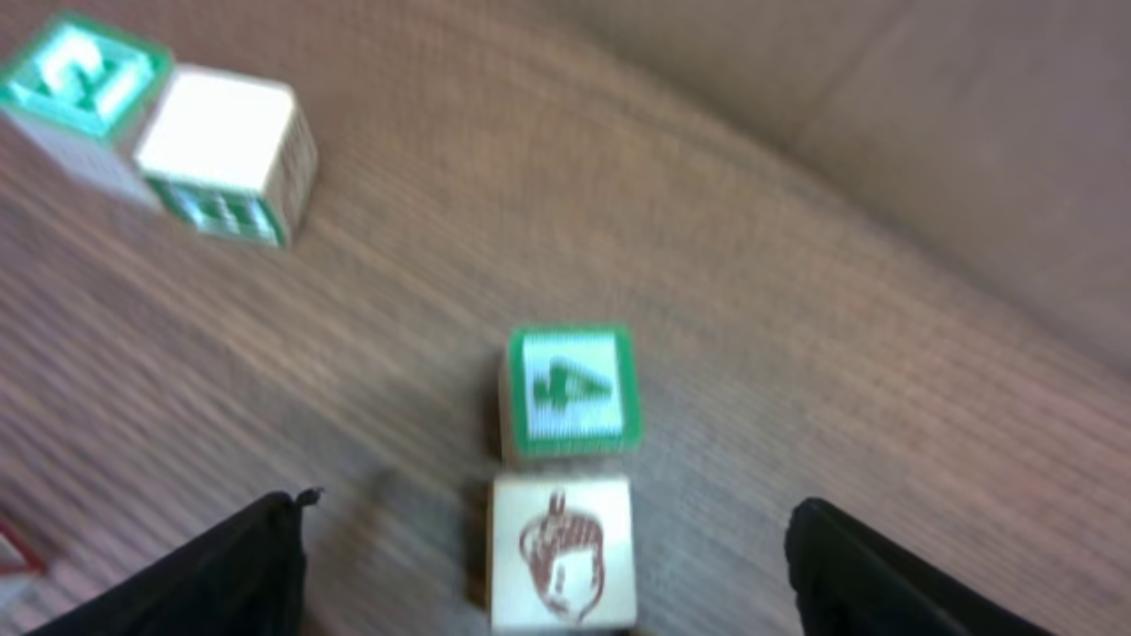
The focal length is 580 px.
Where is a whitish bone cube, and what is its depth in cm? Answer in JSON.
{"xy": [225, 156], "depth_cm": 14.0}
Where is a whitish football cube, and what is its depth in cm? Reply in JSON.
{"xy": [83, 78], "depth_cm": 14.2}
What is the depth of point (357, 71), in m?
0.20
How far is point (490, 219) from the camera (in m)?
0.18
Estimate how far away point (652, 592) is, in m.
0.15
